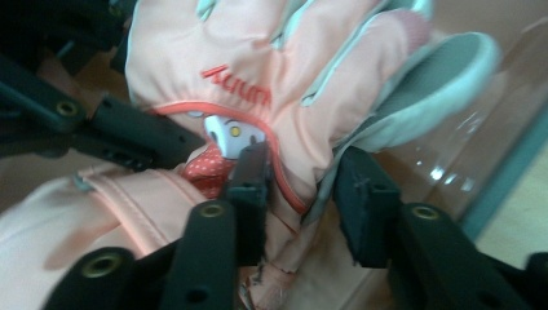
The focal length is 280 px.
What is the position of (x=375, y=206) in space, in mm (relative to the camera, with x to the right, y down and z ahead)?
(26, 13, 72)

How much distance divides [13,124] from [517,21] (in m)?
0.258

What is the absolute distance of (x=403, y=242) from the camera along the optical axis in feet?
0.212

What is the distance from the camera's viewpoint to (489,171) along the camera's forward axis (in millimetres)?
150

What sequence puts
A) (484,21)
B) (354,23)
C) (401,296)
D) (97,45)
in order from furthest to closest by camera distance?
(484,21) → (97,45) → (354,23) → (401,296)

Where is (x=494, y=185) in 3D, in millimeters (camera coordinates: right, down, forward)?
(117, 16, 147)

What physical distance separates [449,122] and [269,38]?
118 mm

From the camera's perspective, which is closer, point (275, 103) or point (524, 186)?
point (275, 103)

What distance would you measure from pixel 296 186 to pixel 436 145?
0.107m

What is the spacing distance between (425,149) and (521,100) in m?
0.060

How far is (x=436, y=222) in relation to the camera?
6.5 centimetres

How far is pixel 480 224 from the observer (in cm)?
14.3

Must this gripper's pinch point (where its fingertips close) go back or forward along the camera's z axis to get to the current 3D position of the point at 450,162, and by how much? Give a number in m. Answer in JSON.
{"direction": "forward", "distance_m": 0.044}

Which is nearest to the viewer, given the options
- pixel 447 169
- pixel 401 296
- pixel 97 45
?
pixel 401 296

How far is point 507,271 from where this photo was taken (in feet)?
0.202

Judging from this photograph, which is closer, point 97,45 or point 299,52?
point 299,52

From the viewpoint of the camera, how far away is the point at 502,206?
0.471 ft

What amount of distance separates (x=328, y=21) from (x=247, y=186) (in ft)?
0.197

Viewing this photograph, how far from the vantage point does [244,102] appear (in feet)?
0.336

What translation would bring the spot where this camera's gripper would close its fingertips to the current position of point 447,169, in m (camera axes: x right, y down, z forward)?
(0.089, 0.000, 0.043)

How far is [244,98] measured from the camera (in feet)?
0.335

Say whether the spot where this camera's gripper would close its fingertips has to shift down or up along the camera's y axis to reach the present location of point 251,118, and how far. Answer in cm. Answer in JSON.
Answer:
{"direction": "up", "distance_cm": 2.2}

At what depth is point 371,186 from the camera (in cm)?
7.3

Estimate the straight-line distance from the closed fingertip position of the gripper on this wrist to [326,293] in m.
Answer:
0.077

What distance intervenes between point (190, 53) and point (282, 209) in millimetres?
65

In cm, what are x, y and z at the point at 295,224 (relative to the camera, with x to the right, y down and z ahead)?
(0.8, 2.4, 10.0)
